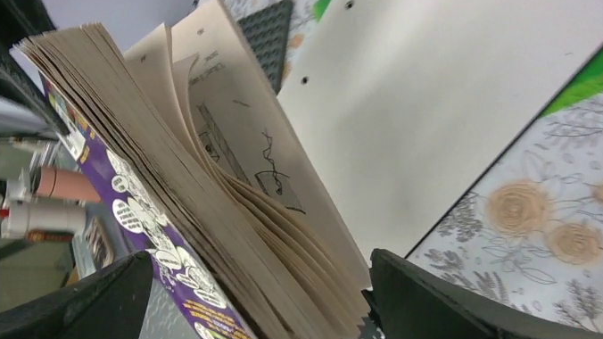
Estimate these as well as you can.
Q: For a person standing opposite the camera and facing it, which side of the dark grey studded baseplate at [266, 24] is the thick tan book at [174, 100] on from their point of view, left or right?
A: Right.
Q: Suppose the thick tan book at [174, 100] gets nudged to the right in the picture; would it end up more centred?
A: Yes.
